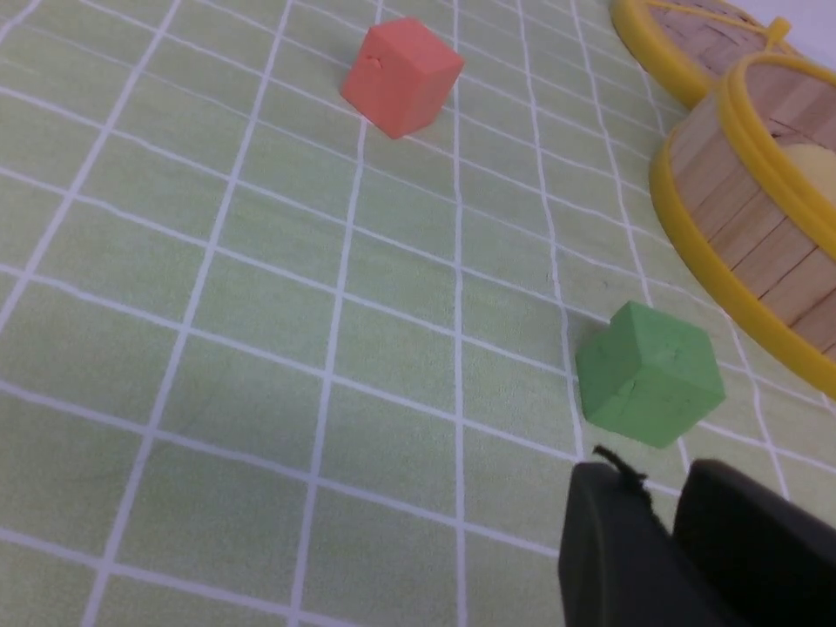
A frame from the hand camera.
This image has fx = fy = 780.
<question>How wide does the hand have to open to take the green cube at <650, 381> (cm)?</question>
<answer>Close to 5.4 centimeters.</answer>
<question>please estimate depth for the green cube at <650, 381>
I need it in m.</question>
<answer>Depth: 0.276 meters.</answer>
